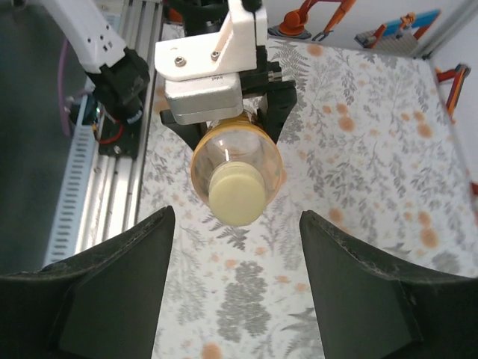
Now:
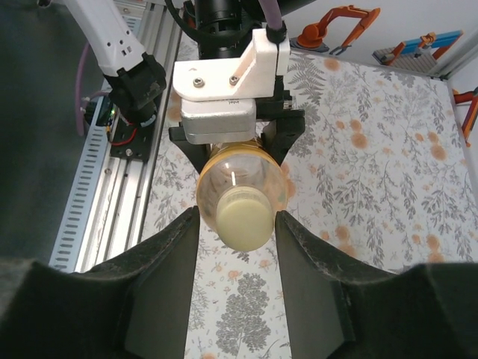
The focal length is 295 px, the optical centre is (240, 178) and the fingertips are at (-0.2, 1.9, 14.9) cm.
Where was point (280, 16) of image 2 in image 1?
out of view
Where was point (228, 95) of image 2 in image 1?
[210, 71]
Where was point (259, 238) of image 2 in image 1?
[251, 213]
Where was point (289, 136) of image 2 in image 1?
[282, 109]
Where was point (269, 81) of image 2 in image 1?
[250, 52]
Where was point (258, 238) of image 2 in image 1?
[251, 214]
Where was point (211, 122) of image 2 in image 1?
[196, 100]
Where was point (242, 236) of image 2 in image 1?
[234, 211]
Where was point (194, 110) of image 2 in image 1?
[178, 90]
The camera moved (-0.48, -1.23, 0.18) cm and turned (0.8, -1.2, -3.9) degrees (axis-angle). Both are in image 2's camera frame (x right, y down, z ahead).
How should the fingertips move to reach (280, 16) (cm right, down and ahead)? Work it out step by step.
In image 1: out of view, so can't triangulate
Depth ≈ 13.3 cm
Right of the camera = (x − centre x) × depth / focal length = (280 − 240) × 13.3 / 295 = 1.8 cm
Down from the camera = (y − centre y) × depth / focal length = (16 − 178) × 13.3 / 295 = -7.3 cm
Offset = (right, down, depth) − fingertips = (1.8, -7.3, 13.3) − (-0.2, 1.9, 14.9) = (2.0, -9.2, -1.6) cm
Between the fingers? no
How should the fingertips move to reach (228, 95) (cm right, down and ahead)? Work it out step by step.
In image 1: (210, 71)
Lens distortion: small
Corrected for the turn = (210, 71) rotated by (-0.8, 1.2, 3.9) degrees = (224, 74)
Parallax in y = 74 − 95 = -21 px
Pixels from centre = 74 − 178 = -104 px
Depth = (focal length × move down − pixels from centre × move ahead) / parallax = (295 × (-1.23) − (-104) × 0.18) / (-21) = (-362.85 − (-18.72)) / (-21) = -344.13 / (-21) = 16.4 cm
Right of the camera = (x − centre x) × depth / focal length = (228 − 240) × 16.4 / 295 = -0.7 cm
Down from the camera = (y − centre y) × depth / focal length = (95 − 178) × 16.4 / 295 = -4.6 cm
Offset = (right, down, depth) − fingertips = (-0.7, -4.6, 16.4) − (-0.2, 1.9, 14.9) = (-0.5, -6.5, 1.5) cm
Between the fingers? no
